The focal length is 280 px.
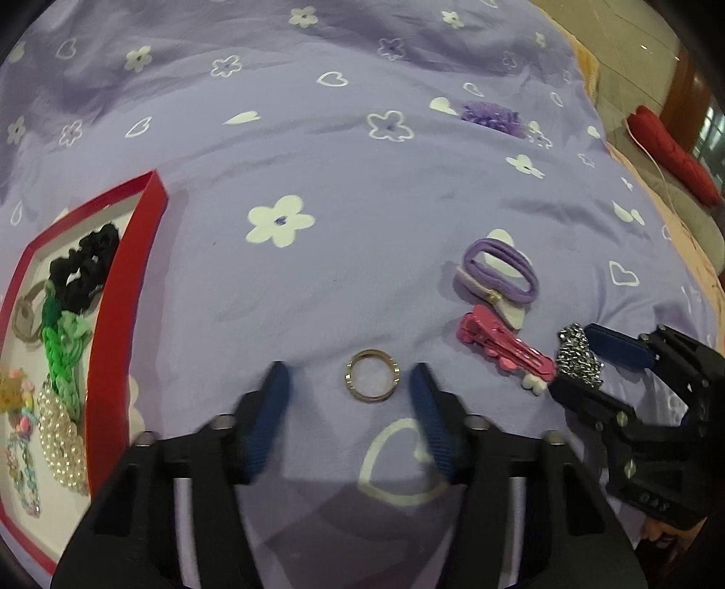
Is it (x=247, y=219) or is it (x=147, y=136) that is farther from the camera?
(x=147, y=136)

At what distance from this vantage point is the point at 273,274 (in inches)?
5.64

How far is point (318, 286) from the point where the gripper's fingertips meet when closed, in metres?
0.045

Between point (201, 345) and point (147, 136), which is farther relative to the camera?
point (147, 136)

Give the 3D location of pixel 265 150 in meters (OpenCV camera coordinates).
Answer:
(-0.068, -0.118, 0.195)

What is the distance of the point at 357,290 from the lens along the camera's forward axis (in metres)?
0.140

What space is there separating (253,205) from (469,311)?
0.146m

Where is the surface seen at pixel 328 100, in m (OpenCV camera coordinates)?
(-0.023, -0.212, 0.245)

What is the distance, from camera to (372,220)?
16.5cm

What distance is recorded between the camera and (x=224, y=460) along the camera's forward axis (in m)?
0.063

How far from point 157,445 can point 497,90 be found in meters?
0.595

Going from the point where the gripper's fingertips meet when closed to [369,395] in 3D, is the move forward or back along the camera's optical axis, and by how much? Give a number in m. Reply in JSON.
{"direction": "back", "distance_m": 0.018}

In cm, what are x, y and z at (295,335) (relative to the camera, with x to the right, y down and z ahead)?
(-2.5, 1.7, 12.6)

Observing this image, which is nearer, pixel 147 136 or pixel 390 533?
pixel 390 533

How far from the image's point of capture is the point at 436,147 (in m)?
0.214

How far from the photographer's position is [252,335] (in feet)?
0.411

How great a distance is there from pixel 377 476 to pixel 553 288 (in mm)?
153

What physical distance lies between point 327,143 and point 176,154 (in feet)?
0.460

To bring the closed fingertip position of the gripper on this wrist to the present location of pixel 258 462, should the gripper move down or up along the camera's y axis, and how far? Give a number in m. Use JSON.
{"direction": "down", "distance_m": 0.017}

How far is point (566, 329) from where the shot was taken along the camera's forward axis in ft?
0.428

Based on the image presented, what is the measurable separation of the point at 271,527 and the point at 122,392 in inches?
3.73

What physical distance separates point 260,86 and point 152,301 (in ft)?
0.910

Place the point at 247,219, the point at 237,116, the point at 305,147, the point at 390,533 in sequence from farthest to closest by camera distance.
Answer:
the point at 237,116, the point at 305,147, the point at 247,219, the point at 390,533

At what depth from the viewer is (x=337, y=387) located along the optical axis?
0.114m

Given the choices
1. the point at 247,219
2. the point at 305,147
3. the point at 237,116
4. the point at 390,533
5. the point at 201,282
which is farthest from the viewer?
the point at 237,116

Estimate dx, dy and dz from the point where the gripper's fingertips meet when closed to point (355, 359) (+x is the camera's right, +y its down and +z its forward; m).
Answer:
(0.002, -0.008, -0.010)

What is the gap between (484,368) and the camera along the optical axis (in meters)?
0.121
